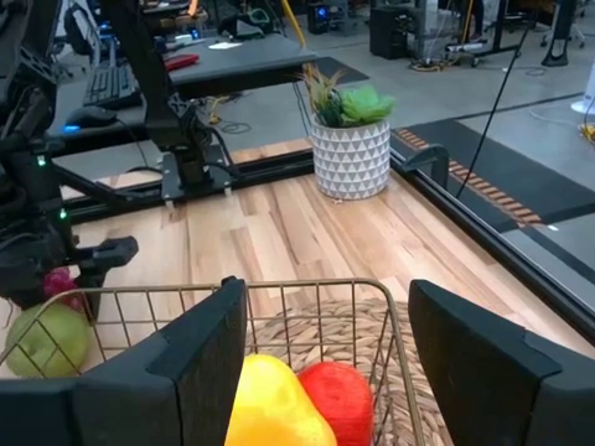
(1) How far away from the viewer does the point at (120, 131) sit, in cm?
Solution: Its depth is about 94.8 centimeters.
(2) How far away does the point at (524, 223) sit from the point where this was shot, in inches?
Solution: The camera is 72.8 inches from the point at (524, 223).
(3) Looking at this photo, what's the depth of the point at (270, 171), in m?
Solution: 0.759 meters from the camera.
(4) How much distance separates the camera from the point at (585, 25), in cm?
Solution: About 445.5 centimeters.
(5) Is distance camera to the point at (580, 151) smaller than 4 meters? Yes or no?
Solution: Yes.
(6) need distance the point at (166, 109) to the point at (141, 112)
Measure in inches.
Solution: The distance is about 17.1 inches.
